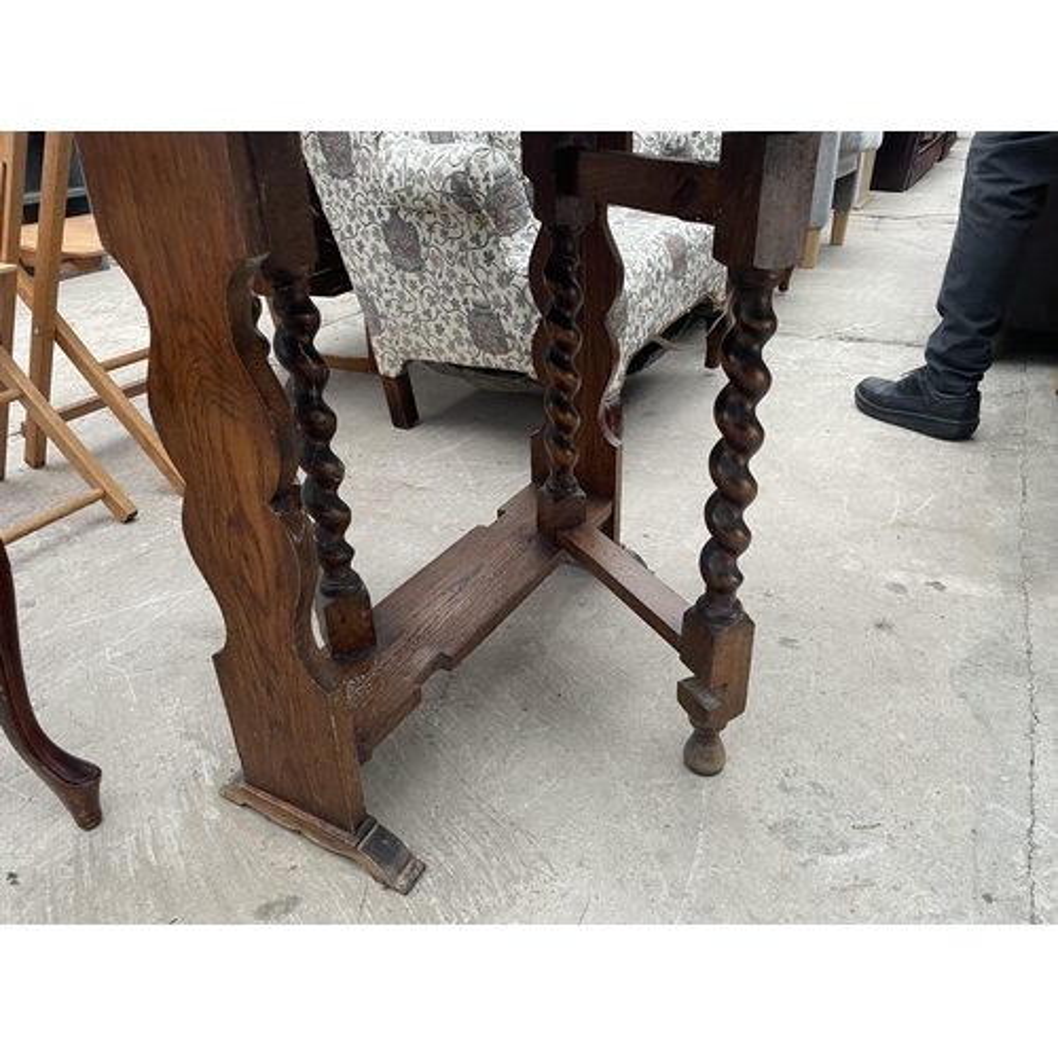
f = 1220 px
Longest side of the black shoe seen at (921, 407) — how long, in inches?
10.2 in
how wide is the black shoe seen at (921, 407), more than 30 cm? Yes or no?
no
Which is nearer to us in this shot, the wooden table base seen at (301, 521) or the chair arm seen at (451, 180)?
the wooden table base
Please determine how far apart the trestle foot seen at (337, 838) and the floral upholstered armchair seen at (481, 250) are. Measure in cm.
115.9 cm
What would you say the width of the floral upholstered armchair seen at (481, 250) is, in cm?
75.7 cm
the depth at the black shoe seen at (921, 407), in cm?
254.3 cm
